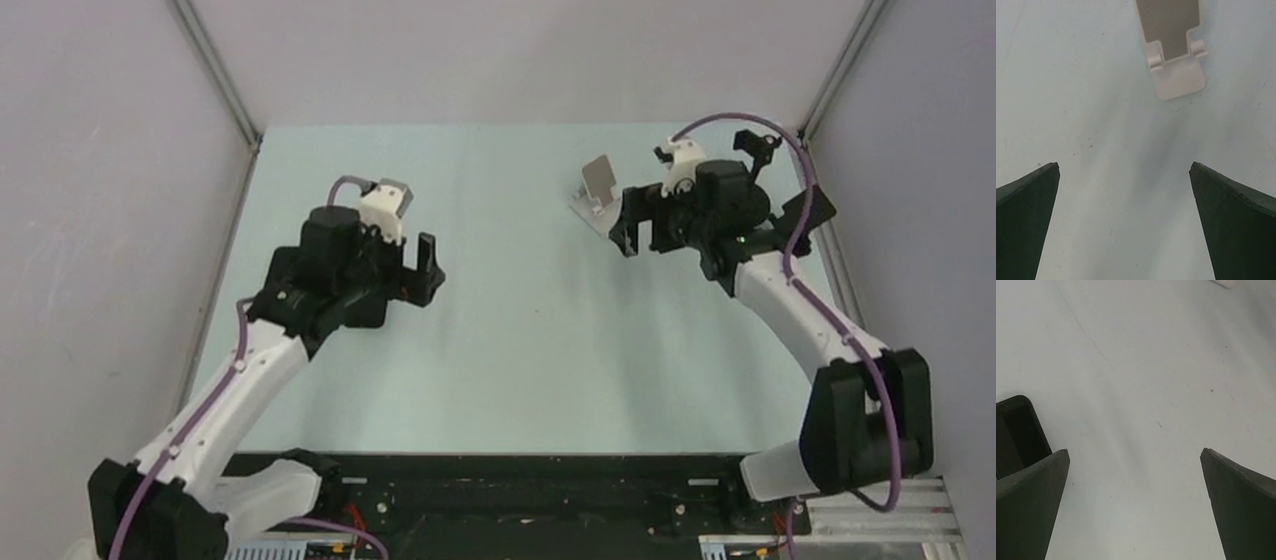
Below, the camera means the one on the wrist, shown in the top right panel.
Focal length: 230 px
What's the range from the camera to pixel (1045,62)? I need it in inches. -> 13.7 inches.
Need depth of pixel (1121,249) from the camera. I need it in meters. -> 0.295 meters.
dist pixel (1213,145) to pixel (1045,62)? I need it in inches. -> 10.9 inches.
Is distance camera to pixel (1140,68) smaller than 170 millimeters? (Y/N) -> N.
